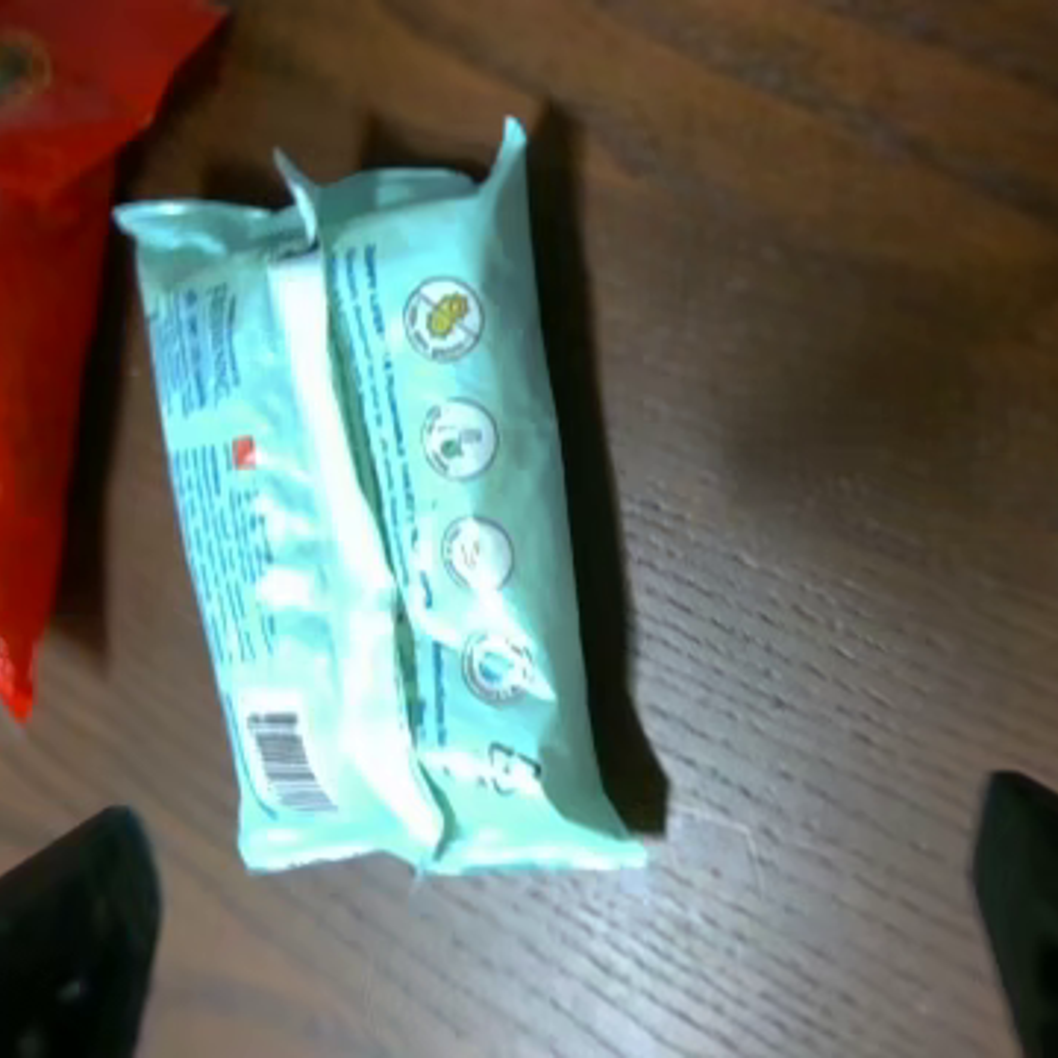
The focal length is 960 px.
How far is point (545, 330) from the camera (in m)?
0.168
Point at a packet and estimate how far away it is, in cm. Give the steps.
Pixel: (362, 451)
Edge pixels: (322, 185), (438, 872)
Size in the image = √((438 - 322)² + (872 - 185)²) = 697 px
Actual size ≈ 12.2 cm
Depth = focal length × actual size / size in the image = 960 × 12.2 / 697 = 16.8 cm
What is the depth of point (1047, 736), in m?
0.145
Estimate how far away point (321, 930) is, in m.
0.207
